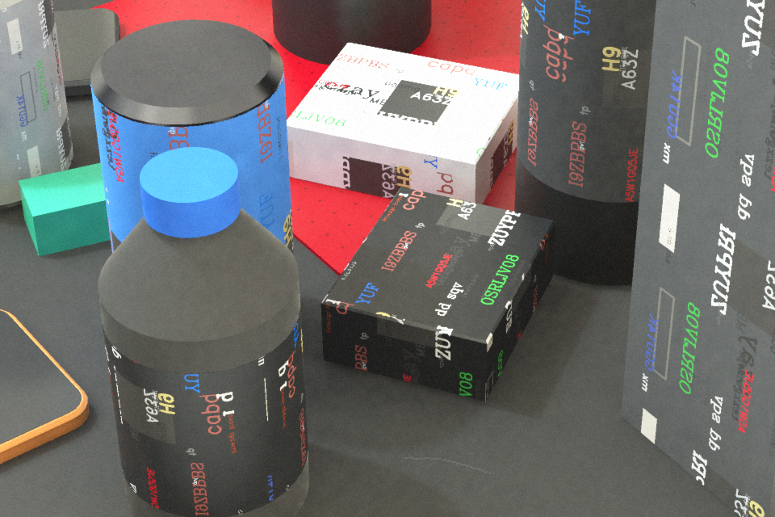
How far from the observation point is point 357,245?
0.749 meters

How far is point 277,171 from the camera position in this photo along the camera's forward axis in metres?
0.643

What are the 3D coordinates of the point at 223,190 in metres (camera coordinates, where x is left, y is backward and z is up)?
(0.049, -0.557, 0.021)

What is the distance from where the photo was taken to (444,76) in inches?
31.47

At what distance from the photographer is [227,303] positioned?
1.852ft

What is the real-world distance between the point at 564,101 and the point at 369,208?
0.119 metres

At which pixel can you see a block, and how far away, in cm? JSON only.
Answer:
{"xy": [65, 209], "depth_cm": 74.0}

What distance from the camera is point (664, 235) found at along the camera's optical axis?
604 mm

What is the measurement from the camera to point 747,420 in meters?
0.602

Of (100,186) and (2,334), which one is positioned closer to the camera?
(2,334)

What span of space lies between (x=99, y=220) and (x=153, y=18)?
0.589 feet

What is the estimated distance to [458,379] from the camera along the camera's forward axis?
2.198ft

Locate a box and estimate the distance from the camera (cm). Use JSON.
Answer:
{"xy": [404, 125], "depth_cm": 76.9}

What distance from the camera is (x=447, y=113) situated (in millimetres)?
776

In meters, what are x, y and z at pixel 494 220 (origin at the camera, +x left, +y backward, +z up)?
(-0.041, -0.712, 0.014)

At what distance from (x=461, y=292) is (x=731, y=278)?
0.409 feet

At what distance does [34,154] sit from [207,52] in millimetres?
153

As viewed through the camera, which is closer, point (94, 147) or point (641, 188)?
point (641, 188)
